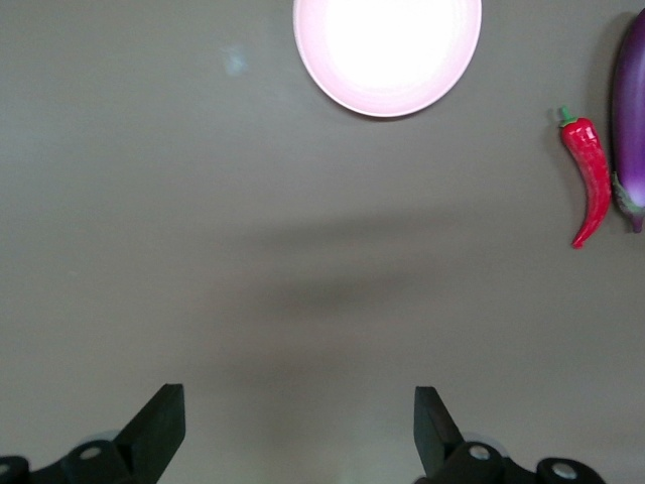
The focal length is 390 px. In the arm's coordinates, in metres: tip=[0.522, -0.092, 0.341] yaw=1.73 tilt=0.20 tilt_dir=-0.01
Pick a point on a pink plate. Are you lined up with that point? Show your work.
Pink plate: pixel (384, 57)
Spot straight below the gripper: (325, 219)
Gap right in the image ≈ 0.070 m
Gap up in the image ≈ 0.186 m
Image right, in the arm's axes = (cos(yaw), sin(yaw)) = (cos(1.73), sin(1.73)) = (-0.159, 0.987)
Image up, in the arm's axes = (-sin(yaw), cos(yaw)) = (-0.987, -0.159)
Move = gap right · image right + gap up · image up = 0.070 · (-0.159, 0.987) + 0.186 · (-0.987, -0.159) = (-0.195, 0.040) m
Goal = tip + move = (0.522, -0.092) + (-0.195, 0.040) = (0.327, -0.052) m
Distance to move = √((-0.195)² + 0.040²) = 0.199 m
Lined up (within 0.02 m)? 0.199 ≥ 0.02, so no
